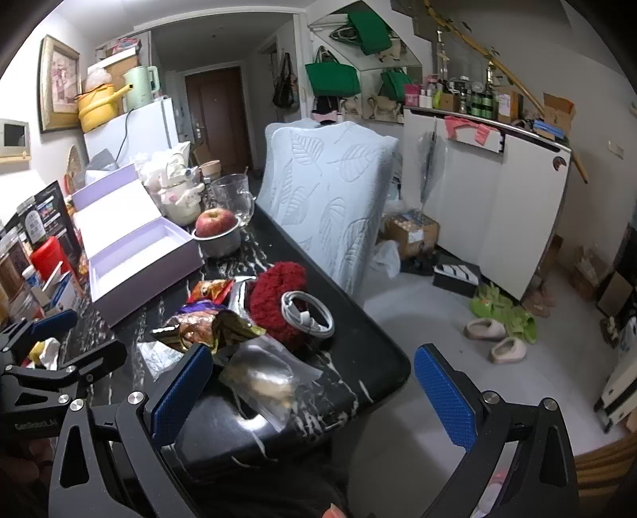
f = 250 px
the spot at pixel (258, 116) z distance from camera (cm): 309.2
nearer the camera, the spot at pixel (339, 383) or the spot at pixel (516, 289): spot at pixel (339, 383)
depth at the spot at pixel (293, 234) (cm): 63.2
the spot at pixel (357, 413) distance from viewpoint (cm): 21.6
